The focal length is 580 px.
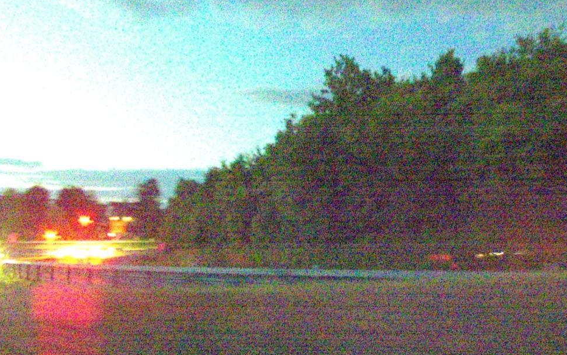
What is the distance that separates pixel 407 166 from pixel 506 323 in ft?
84.7

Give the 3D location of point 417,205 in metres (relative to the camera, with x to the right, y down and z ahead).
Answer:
(6.78, 1.39, 29.14)

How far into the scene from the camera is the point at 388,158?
3192 centimetres

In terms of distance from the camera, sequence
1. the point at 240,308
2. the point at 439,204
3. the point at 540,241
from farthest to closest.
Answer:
the point at 439,204
the point at 540,241
the point at 240,308

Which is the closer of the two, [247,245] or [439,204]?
[439,204]

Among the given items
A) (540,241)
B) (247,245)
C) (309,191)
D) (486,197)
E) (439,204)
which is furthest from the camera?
(247,245)

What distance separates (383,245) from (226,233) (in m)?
26.8

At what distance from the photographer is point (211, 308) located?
7258 mm

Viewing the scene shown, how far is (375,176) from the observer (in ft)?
109

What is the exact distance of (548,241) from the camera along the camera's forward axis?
24.0m

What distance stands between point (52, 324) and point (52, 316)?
1.90 feet

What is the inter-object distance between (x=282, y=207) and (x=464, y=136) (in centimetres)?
1199

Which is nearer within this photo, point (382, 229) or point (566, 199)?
point (566, 199)

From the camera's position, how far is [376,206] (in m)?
31.3

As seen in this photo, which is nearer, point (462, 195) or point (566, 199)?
point (566, 199)

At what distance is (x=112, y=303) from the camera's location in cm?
898

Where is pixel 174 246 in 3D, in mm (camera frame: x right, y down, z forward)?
(-14442, 9019, 76928)

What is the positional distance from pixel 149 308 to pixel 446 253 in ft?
67.3

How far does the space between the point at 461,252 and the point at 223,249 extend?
29389 mm

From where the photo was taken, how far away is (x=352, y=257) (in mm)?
30973

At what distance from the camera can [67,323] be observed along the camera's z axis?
8846mm

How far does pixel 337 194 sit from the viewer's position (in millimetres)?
34207

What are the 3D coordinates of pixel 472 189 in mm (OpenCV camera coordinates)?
(9113, 571, 27844)
